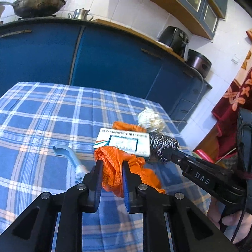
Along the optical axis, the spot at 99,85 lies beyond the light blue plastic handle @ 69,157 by 403 mm.
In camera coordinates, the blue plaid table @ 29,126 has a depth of 173 mm.
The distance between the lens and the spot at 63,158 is 161 mm.
